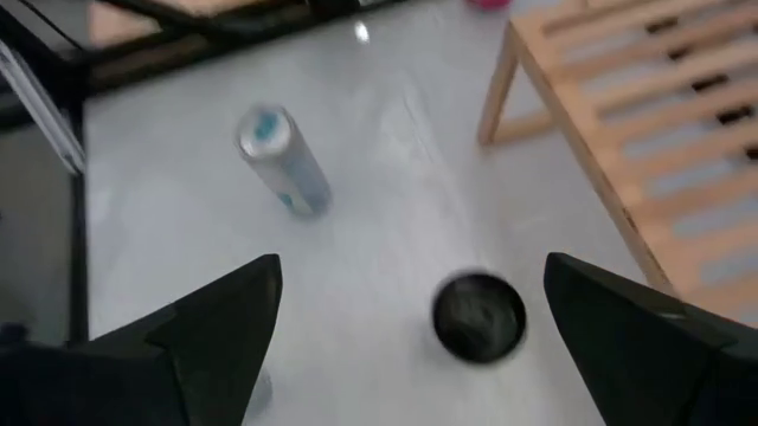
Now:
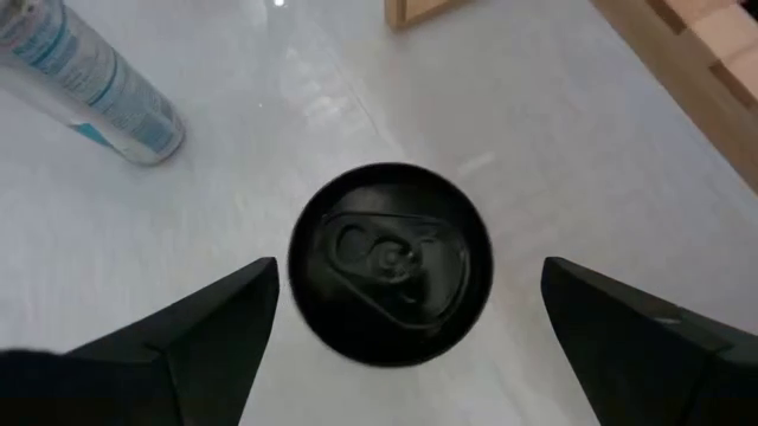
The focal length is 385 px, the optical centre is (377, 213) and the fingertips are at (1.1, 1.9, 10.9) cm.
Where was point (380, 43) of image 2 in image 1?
[471, 153]
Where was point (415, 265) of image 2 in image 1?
[491, 322]
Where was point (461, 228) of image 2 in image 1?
[513, 308]
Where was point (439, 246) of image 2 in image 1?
[502, 314]
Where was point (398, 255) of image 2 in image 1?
[482, 315]
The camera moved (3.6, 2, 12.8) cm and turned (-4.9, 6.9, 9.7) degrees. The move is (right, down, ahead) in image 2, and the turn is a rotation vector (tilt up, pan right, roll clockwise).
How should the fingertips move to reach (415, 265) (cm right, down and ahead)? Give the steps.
Match in image 1: (491, 322)
Lens distortion: small
Without the rotation = (491, 322) rotated by (4.9, -6.9, -9.7) degrees = (454, 269)
Parallax in x = 454 - 415 = 39 px
Pixels from centre = 454 - 377 = 77 px
Depth = (focal length × move right - pixels from centre × move ahead) / parallax = (385 × 3.6 - 77 × 12.8) / 39 = (1386 - 985.6) / 39 = 400.4 / 39 = 10.3 cm
Right of the camera = (x - centre x) × depth / focal length = (415 - 377) × 10.3 / 385 = 1.0 cm
Down from the camera = (y - centre y) × depth / focal length = (265 - 213) × 10.3 / 385 = 1.4 cm
From the fingertips = (right, down, depth) - fingertips = (1.0, 1.4, 10.3) - (1.1, 1.9, 10.9) = (-0.1, -0.5, -0.6) cm
Between the fingers? yes
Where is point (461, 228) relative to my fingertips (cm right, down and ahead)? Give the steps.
Match in image 1: (513, 308)
Lens distortion: small, but the parallax is too slight for a reliable depth
Estimated depth ≈ 10.4 cm
Right of the camera = (x - centre x) × depth / focal length = (461 - 377) × 10.4 / 385 = 2.3 cm
Down from the camera = (y - centre y) × depth / focal length = (228 - 213) × 10.4 / 385 = 0.4 cm
From the fingertips = (right, down, depth) - fingertips = (2.3, 0.4, 10.4) - (1.1, 1.9, 10.9) = (1.2, -1.5, -0.5) cm
Between the fingers? maybe
